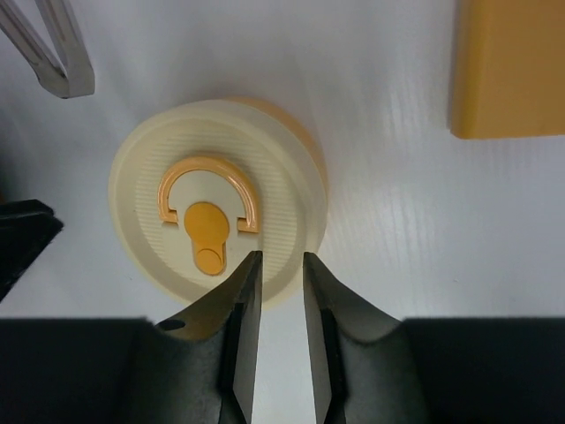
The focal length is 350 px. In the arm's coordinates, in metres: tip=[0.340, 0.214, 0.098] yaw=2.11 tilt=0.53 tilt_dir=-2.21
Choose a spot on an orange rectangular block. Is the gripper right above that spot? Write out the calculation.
Orange rectangular block: at (508, 84)
Spot straight below the gripper: (291, 240)
Error right in the picture ≈ 0.095 m
Error up in the picture ≈ 0.071 m
Picture right, in the arm's axes = (cos(yaw), sin(yaw)) = (cos(2.11), sin(2.11)) = (-0.513, 0.858)
Picture up, in the arm's axes = (-sin(yaw), cos(yaw)) = (-0.858, -0.513)
Move = error right × picture right + error up × picture up = 0.095 × (-0.513, 0.858) + 0.071 × (-0.858, -0.513) = (-0.110, 0.045) m
Goal = tip + move = (0.340, 0.214) + (-0.110, 0.045) = (0.230, 0.259) m
Length of the move = √((-0.110)² + 0.045²) = 0.119 m
Lined up (within 0.02 m)? 0.119 ≥ 0.02, so no
